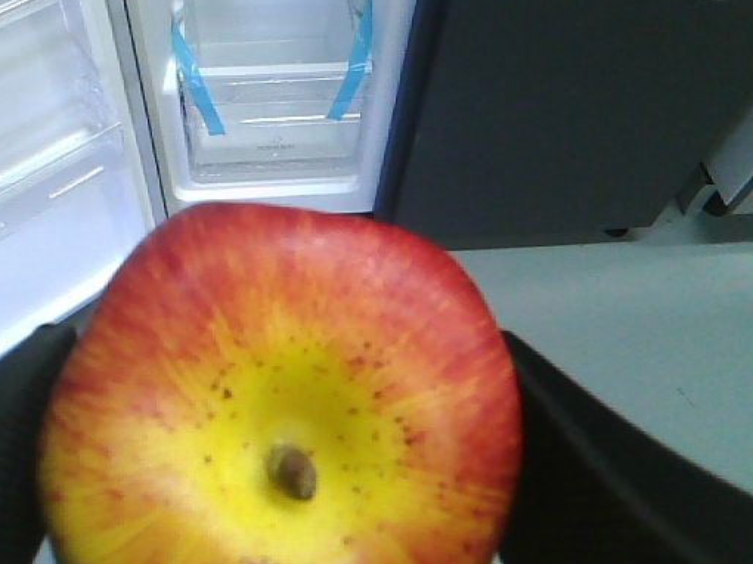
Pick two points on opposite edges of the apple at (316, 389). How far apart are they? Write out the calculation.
Actual span ~ 6.0 cm
Edges: (55, 389), (517, 389)
Span in pixels = 517 - 55 = 462 px
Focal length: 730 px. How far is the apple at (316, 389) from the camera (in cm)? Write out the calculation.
Distance from the camera = focal length * actual span / span in pixels = 730 * 6.0 / 462 = 9.5 cm
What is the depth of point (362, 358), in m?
0.089
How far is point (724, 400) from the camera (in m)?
1.144
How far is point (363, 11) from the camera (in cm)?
111.5
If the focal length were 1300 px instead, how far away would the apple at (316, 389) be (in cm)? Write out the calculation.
Distance from the camera = focal length * actual span / span in pixels = 1300 * 6.0 / 462 = 16.9 cm
